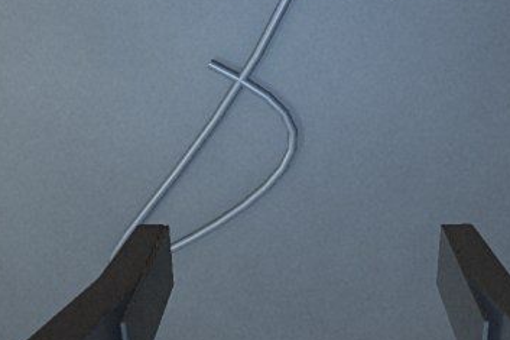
From the wrist camera, does the point at column 25, row 55 show up left or right of the gripper?
Answer: Left.
For the tool to point directly at the point at column 389, row 258, does it move up or down in the camera picture?
Answer: Down.
distance left right from fingers to the point at column 389, row 258?
Answer: 5.2 cm to the right.
What's the forward offset of the point at column 389, row 258 from the fingertips along the tool axis?
Answer: 19.5 cm.
What forward advance puts the fingertips level with the point at column 25, row 55?
Answer: 19.6 cm.
